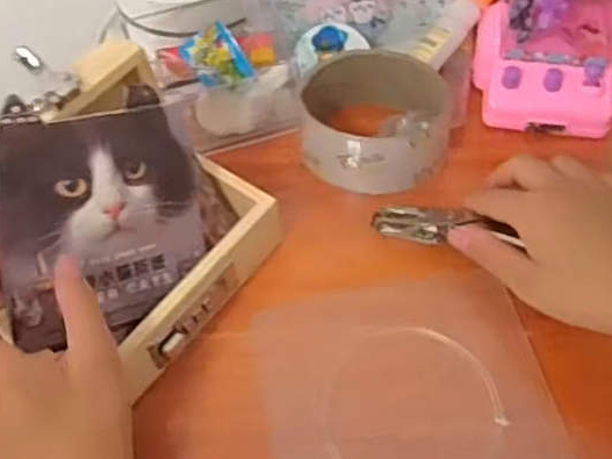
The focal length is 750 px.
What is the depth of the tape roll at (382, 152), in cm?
47.6
